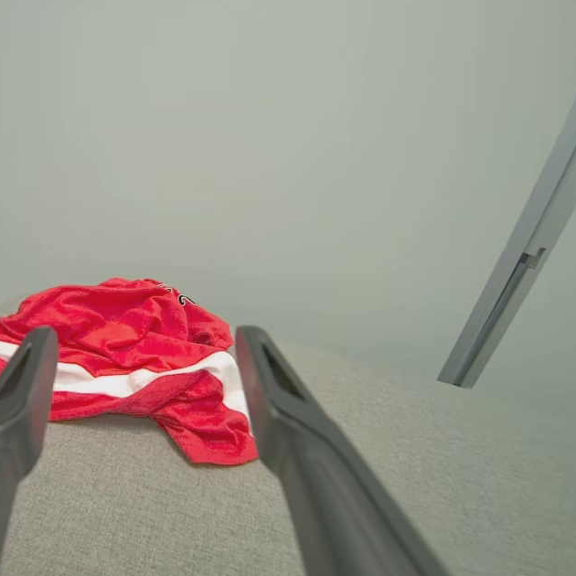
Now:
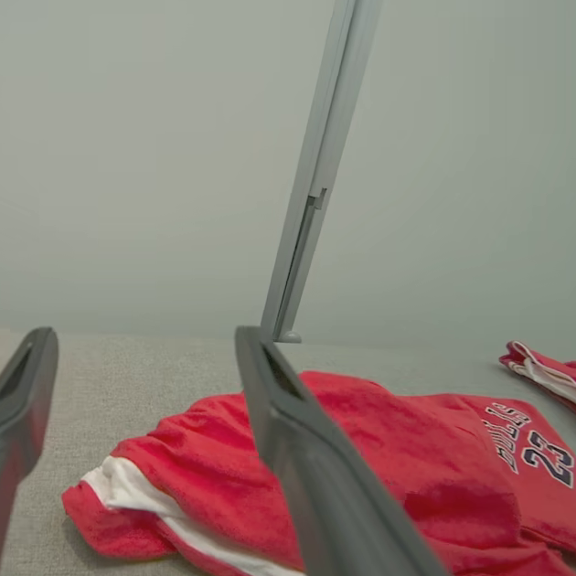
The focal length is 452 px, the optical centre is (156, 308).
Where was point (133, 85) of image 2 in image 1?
[361, 123]
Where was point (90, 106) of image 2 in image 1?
[315, 138]
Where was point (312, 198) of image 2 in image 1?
[526, 256]
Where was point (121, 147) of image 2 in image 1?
[336, 178]
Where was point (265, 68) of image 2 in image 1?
[502, 120]
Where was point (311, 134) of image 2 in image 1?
[539, 191]
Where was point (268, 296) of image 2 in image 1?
[453, 347]
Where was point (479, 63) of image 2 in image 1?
out of view
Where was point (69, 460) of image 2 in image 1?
hidden
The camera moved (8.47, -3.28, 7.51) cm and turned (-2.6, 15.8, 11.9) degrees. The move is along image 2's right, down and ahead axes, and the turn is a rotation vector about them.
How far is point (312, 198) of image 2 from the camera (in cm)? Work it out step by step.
Match in image 1: (526, 256)
Lens distortion: too large to triangulate
Depth ≈ 74.5 cm
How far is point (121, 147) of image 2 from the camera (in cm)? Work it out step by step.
Match in image 1: (336, 178)
Lens distortion: small
Without the rotation = (336, 178) rotated by (2.6, -15.8, -11.9) degrees = (175, 143)
Disparity in x = 175 - 121 = 54 px
Pixels from centre = 175 - 156 = 19 px
Depth = (focal length * move right - pixels from centre * move ahead) / disparity = (452 * 8.47 - 19 * 7.51) / 54 = (3828.44 - 142.69) / 54 = 3685.75 / 54 = 68.3 cm
